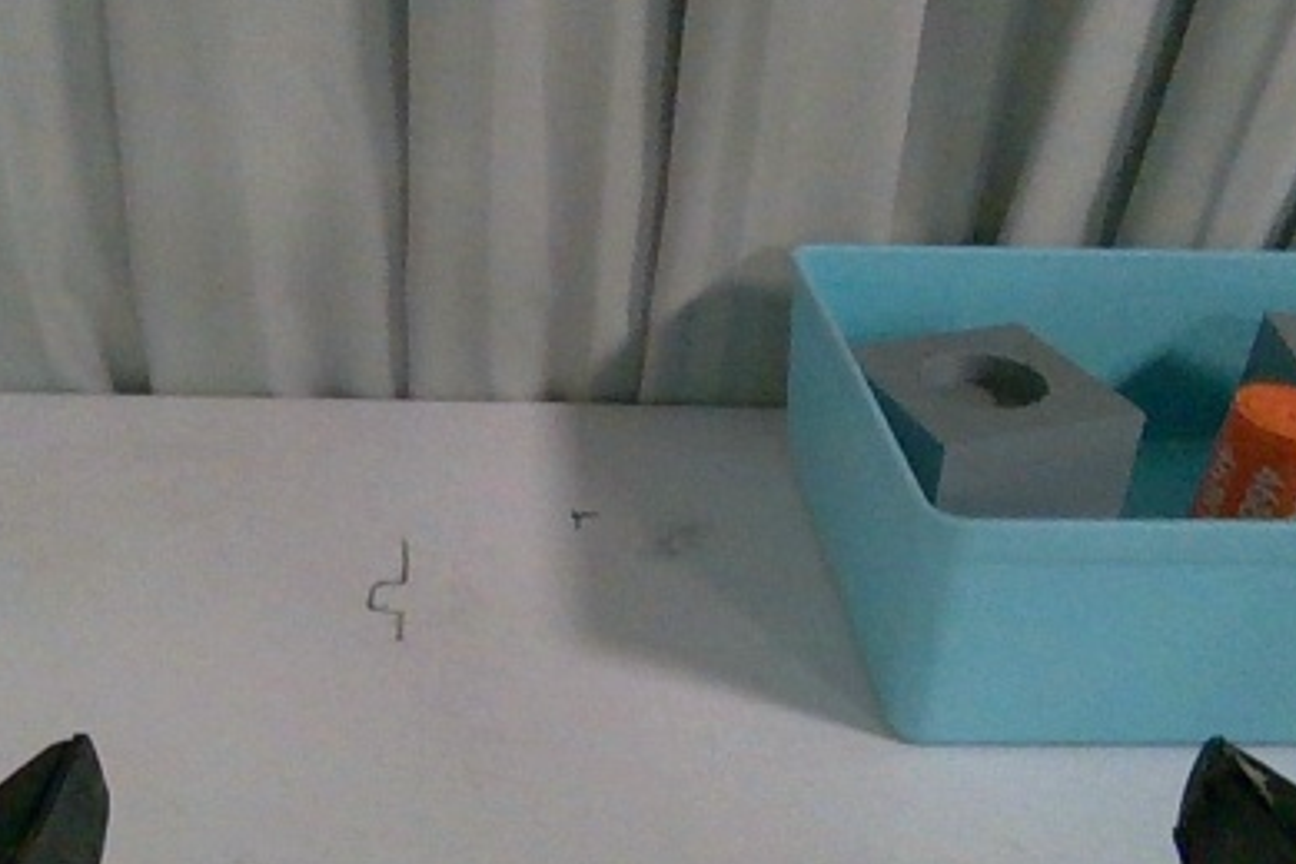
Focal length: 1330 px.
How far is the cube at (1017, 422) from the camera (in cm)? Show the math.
Real size ≈ 9.5 cm
Opposite edges: (892, 422), (1141, 422)
Size in pixels = 1141 − 892 = 249 px
Distance = focal length × real size ÷ size in pixels = 1330 × 9.5 ÷ 249 = 50.7 cm
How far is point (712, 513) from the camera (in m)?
0.61
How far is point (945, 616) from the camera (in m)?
0.45
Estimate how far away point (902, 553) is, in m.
0.46
